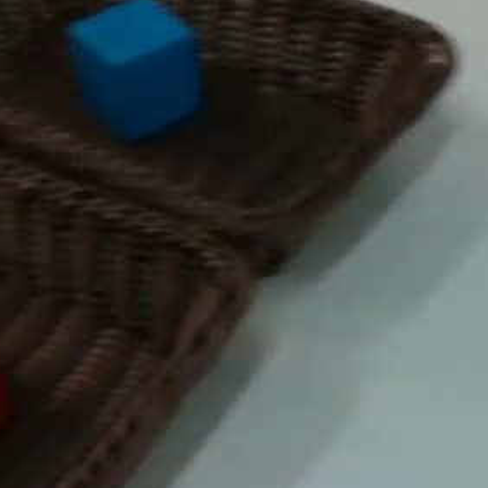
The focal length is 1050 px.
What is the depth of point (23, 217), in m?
0.512
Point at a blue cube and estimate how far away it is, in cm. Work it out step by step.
Pixel: (134, 51)
Opposite edges: (112, 6), (167, 127)
Size in pixels = sqrt((167 - 112)**2 + (127 - 6)**2) = 133 px
Actual size ~ 7.1 cm
Distance from the camera = focal length * actual size / size in pixels = 1050 * 7.1 / 133 = 56.1 cm
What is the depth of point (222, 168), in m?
0.583
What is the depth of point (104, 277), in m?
0.503
